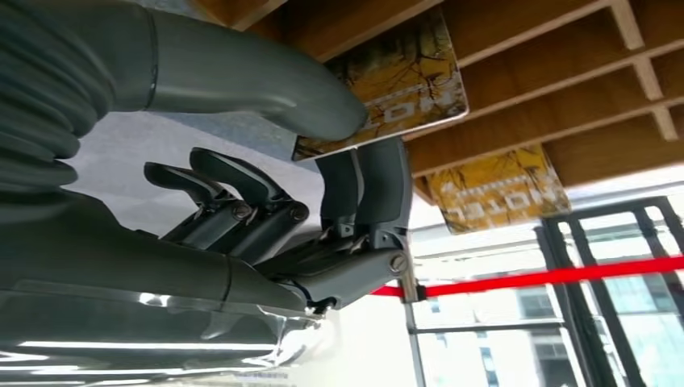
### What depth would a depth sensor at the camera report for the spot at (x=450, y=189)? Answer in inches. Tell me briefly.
4.8 in or so.

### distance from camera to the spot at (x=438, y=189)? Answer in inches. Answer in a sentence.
I'd say 4.9 in.

